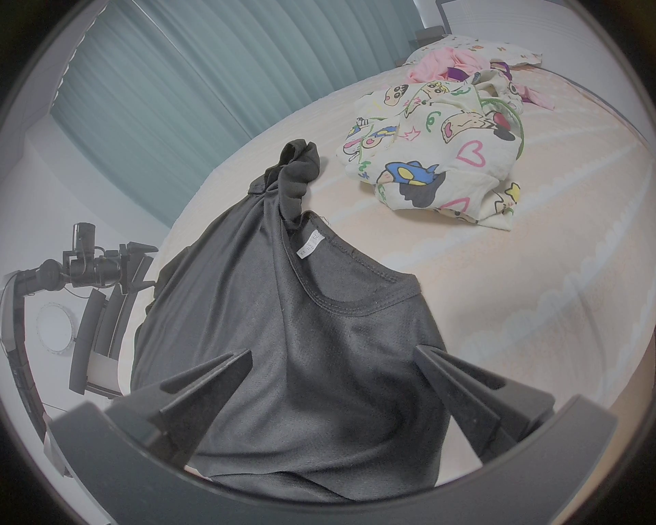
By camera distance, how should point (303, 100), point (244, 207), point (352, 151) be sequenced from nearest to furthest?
1. point (352, 151)
2. point (244, 207)
3. point (303, 100)

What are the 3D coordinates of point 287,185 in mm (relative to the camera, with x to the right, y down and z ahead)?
(-50, -97, 209)

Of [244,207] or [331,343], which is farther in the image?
[244,207]

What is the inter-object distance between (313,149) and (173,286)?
1.218 ft

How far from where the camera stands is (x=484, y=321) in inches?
3.16

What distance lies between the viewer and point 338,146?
0.28m

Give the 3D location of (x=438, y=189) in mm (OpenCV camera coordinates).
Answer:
(74, -48, 100)

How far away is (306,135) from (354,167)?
36.0 centimetres

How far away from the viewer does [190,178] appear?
4.696 ft

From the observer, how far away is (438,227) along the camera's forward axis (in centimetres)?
12.5

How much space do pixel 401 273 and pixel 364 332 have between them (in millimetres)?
47

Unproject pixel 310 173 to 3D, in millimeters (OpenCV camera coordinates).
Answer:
(-24, -127, 234)

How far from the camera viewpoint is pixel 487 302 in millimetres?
84

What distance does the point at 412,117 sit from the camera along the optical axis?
0.14 meters

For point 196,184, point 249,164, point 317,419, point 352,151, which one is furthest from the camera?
point 196,184

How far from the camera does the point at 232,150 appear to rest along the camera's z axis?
131.1 cm

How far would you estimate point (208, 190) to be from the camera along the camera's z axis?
688 millimetres

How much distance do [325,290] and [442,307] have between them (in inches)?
3.34

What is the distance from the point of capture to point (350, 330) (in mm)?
111

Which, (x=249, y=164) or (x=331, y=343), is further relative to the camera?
(x=249, y=164)

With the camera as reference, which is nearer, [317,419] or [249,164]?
[317,419]

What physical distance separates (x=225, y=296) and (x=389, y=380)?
0.631 feet

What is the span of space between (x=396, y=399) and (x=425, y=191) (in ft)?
0.43
